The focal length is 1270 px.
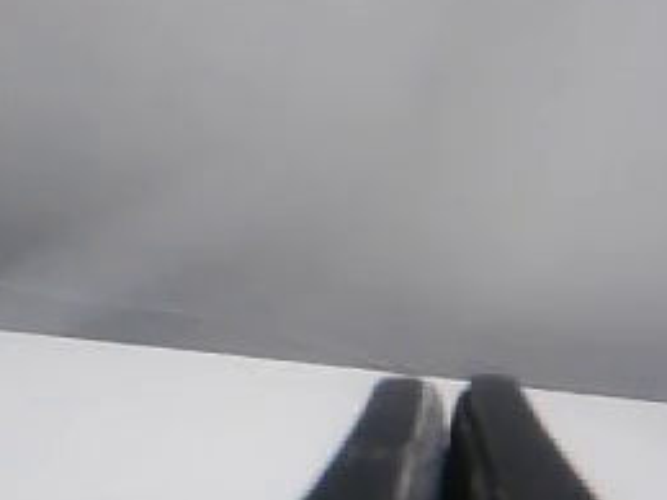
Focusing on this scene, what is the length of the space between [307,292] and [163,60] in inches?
7.22

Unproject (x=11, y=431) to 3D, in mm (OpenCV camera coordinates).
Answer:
(-159, 90, 656)

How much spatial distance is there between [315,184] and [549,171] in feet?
0.515

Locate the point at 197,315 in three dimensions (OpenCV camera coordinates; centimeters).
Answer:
(-9.5, 4.6, 90.3)

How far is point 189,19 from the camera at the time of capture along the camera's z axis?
83.1 cm

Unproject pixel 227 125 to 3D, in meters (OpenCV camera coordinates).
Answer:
(-0.070, -0.083, 0.849)

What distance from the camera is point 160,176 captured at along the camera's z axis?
0.873 metres

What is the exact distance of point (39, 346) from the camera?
2.472 ft

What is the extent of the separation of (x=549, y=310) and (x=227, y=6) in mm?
289

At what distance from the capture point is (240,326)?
897mm

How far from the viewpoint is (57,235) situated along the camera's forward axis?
90.9 cm

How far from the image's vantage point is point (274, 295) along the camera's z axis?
2.890 feet

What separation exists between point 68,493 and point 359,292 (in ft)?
1.005

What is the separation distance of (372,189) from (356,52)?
0.091 m

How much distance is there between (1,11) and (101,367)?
0.896 feet

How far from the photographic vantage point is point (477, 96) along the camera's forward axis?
79.8 centimetres

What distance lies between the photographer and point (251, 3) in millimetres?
817

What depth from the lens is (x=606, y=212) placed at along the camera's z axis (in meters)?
0.798
